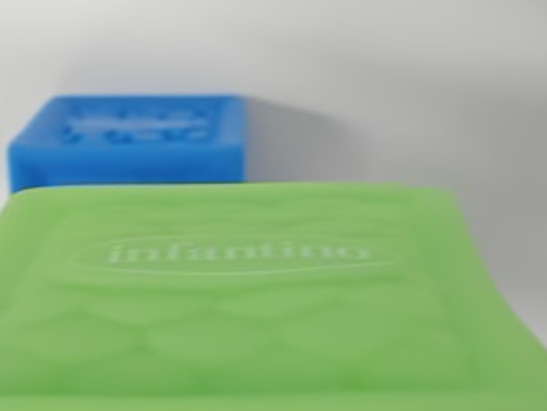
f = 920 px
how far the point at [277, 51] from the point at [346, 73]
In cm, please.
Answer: 2.0
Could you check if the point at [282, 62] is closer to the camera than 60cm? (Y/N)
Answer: Y
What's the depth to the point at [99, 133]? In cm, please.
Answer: 21.9
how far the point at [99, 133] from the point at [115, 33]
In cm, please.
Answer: 4.0
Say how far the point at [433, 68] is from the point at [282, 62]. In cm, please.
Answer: 4.1
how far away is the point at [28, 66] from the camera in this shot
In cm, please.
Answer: 24.8
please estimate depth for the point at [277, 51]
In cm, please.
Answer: 24.9
